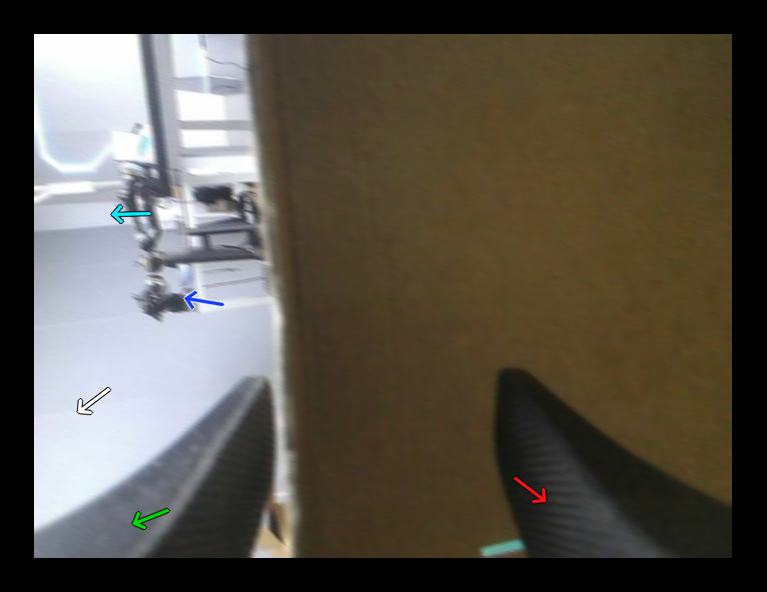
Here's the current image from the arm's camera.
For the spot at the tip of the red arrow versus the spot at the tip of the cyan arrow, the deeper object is the spot at the tip of the cyan arrow.
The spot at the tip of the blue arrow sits 2.7 meters from the camera.
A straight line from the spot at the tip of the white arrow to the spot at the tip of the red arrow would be 2.8 meters long.
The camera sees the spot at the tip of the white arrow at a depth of 2.5 meters.
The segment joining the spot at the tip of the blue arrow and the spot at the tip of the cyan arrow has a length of 1.6 meters.
